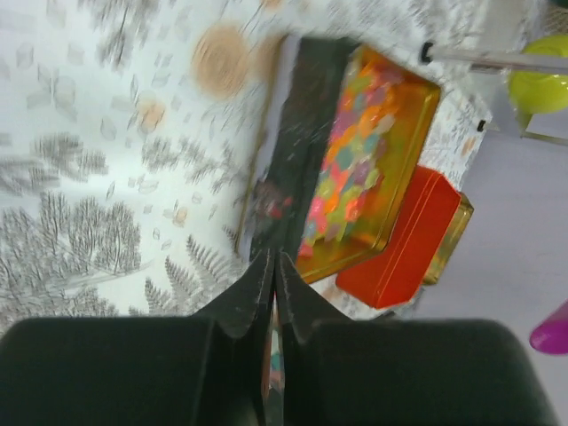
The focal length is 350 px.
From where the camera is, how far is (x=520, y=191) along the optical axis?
2.424ft

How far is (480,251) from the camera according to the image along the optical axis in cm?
79.2

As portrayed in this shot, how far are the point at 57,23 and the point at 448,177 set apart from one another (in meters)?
0.67

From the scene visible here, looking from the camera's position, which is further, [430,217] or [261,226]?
[430,217]

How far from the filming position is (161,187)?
0.654 ft

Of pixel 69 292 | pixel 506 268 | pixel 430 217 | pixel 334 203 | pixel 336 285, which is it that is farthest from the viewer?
pixel 506 268

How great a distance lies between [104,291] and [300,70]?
0.572 ft

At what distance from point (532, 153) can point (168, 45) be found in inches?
31.95

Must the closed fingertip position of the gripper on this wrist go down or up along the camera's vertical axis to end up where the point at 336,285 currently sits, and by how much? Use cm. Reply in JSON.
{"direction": "down", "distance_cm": 7.1}

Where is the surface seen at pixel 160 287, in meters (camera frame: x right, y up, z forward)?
(-0.077, -0.047, 0.229)

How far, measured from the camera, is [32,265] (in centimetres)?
16.3

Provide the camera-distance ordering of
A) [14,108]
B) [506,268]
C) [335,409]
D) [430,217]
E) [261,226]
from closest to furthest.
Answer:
[335,409] → [14,108] → [261,226] → [430,217] → [506,268]

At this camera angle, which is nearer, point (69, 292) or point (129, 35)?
point (129, 35)

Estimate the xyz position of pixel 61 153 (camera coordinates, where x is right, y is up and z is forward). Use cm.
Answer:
(-9.6, 2.8, 15.4)

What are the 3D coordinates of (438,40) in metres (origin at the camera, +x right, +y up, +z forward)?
(0.183, 0.199, 0.389)

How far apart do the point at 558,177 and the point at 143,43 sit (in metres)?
0.83

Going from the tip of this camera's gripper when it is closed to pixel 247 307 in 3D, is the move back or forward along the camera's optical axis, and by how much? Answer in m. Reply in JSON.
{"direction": "back", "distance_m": 0.064}

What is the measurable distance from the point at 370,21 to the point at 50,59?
0.24 meters

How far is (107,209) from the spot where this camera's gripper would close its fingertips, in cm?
9.5

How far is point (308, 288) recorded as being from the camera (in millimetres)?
99

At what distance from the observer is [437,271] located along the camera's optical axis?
728 mm

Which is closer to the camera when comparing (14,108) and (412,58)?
(14,108)

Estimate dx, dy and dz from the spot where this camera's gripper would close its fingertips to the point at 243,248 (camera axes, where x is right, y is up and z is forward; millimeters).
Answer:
(-24, -7, 118)

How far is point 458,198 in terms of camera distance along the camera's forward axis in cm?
52.5

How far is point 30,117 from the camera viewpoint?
140 millimetres

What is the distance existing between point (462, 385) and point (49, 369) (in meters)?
0.04

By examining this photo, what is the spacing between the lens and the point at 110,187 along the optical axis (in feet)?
0.58
